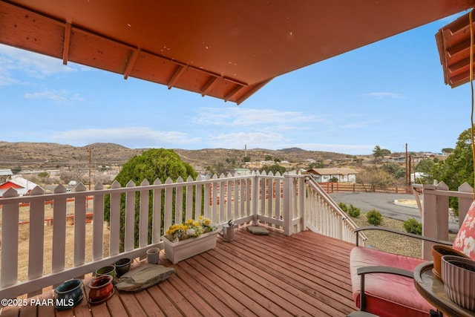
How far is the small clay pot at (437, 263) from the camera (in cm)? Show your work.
Edges: (432, 258), (468, 258)
Real span ≈ 16.1 cm
Span in pixels = 468 - 432 = 36 px
Focal length ≈ 190 px
Distance = focal length · real span / span in pixels = 190 · 16.1 / 36 = 85.0 cm
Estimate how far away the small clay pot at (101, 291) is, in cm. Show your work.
Edges: (100, 275), (100, 303)
Real span ≈ 25.1 cm
Span in pixels = 303 - 275 = 28 px
Distance = focal length · real span / span in pixels = 190 · 25.1 / 28 = 170.3 cm
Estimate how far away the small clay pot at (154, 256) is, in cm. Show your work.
Edges: (153, 247), (153, 264)
Real span ≈ 20.7 cm
Span in pixels = 264 - 247 = 17 px
Distance = focal length · real span / span in pixels = 190 · 20.7 / 17 = 231.4 cm
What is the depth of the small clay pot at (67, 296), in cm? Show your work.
Edges: (69, 280), (69, 309)
Real span ≈ 25.3 cm
Span in pixels = 309 - 280 = 29 px
Distance = focal length · real span / span in pixels = 190 · 25.3 / 29 = 165.8 cm
